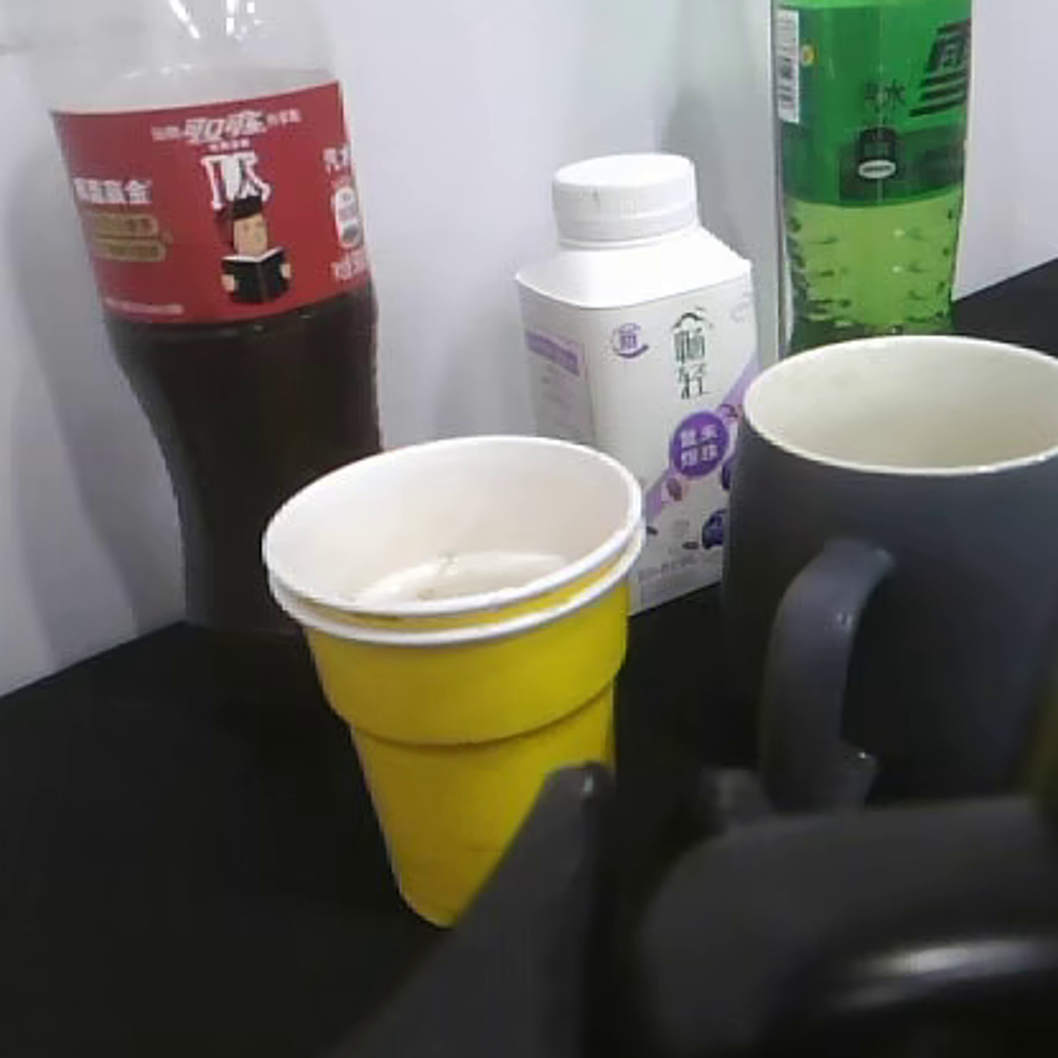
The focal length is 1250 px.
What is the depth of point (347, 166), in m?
0.286
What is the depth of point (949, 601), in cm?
24.9
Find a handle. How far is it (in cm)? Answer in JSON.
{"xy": [810, 769], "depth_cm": 23.7}
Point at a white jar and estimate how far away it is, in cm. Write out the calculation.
Location: (639, 311)
Endpoints: (617, 156), (678, 597)
Size in the image = sqrt((678 - 617)^2 + (597 - 156)^2) = 445 px
Physical size ≈ 12.8 cm
Depth = focal length * physical size / size in the image = 1250 * 12.8 / 445 = 36.0 cm
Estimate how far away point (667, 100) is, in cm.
45.6
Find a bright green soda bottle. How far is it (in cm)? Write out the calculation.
Location: (871, 31)
Endpoints: (782, 153), (962, 153)
Size in the image = 962 - 782 = 180 px
Physical size ≈ 5.6 cm
Depth = focal length * physical size / size in the image = 1250 * 5.6 / 180 = 38.9 cm
